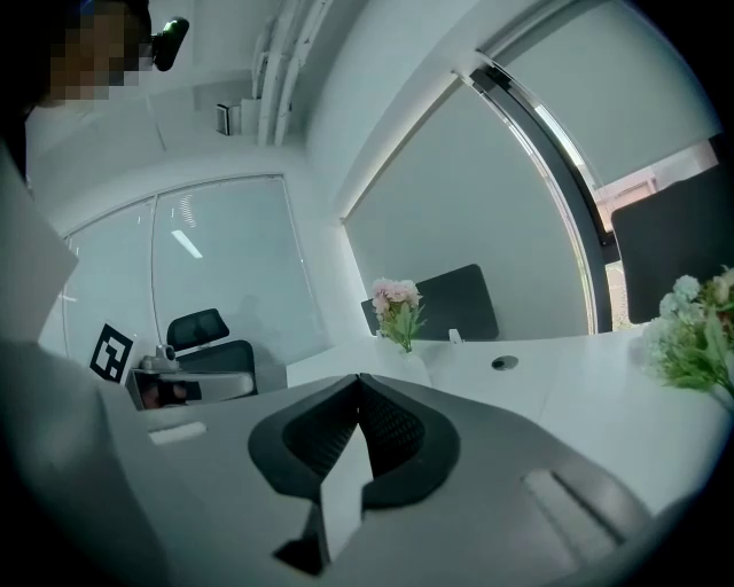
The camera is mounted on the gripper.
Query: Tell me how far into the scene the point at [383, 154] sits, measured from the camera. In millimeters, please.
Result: 809mm
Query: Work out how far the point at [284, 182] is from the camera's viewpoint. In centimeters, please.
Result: 130.7cm
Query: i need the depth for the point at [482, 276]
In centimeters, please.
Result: 43.8cm
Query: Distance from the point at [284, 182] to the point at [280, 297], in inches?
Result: 40.1in
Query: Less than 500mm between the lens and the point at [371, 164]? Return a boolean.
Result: false
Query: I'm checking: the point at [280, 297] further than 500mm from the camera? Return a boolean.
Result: true
